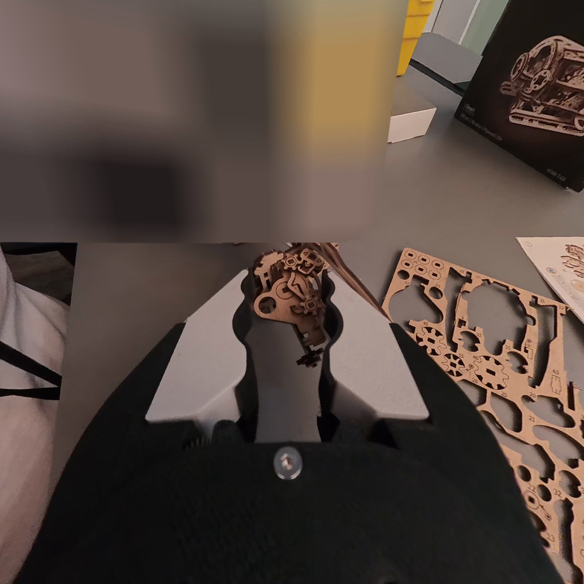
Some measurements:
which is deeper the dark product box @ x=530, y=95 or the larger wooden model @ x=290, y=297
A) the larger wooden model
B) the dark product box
B
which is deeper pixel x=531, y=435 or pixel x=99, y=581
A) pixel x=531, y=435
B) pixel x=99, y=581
A
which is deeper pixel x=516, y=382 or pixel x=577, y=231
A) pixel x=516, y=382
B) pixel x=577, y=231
B
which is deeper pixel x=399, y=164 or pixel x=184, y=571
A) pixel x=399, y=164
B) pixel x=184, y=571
A
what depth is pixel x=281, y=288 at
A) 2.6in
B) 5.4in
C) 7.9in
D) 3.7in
B
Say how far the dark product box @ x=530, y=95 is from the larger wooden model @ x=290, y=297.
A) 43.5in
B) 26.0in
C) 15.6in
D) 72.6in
C
